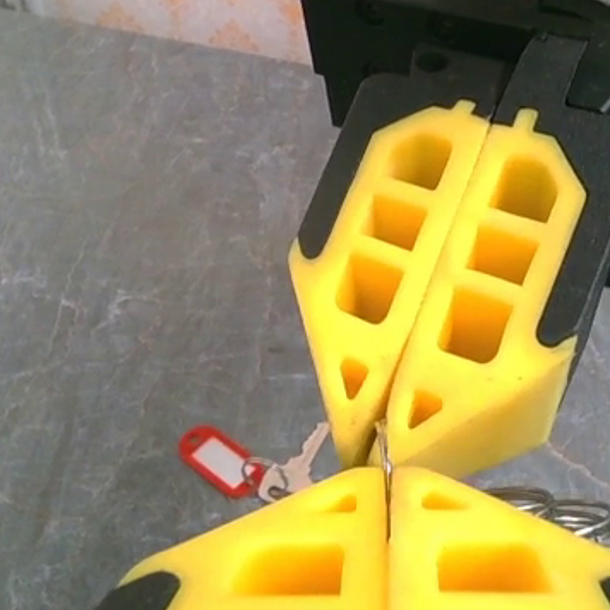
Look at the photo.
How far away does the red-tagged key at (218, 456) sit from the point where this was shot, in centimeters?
About 33.2 cm
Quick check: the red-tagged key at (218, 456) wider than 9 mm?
Yes
